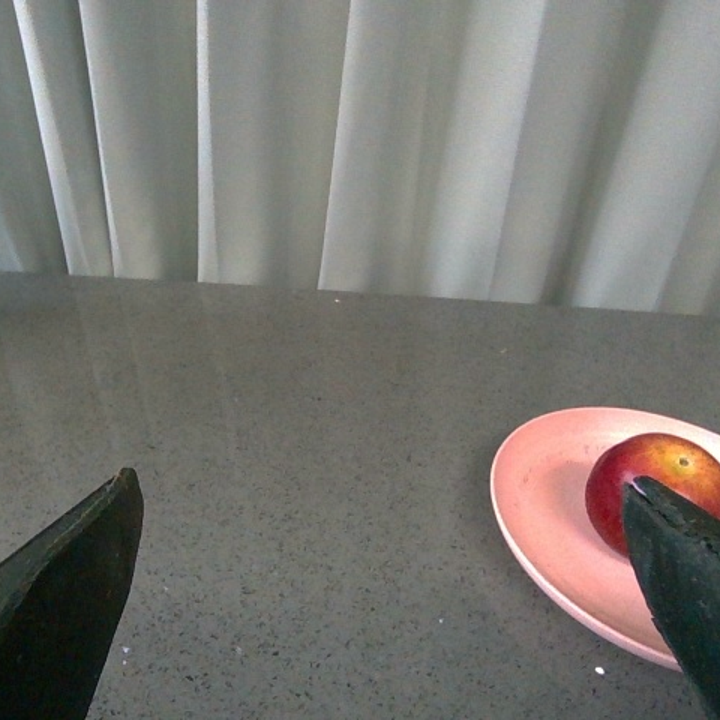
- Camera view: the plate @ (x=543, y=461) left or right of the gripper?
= right
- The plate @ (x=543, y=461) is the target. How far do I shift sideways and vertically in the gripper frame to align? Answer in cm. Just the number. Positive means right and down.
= 16.3, 22.3
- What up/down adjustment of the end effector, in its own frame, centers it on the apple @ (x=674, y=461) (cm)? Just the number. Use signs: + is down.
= 16.1
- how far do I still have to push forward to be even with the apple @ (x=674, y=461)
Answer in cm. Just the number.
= 20.8
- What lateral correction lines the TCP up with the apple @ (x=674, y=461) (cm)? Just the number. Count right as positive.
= 20.7
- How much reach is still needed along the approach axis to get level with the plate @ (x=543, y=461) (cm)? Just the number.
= 28.6
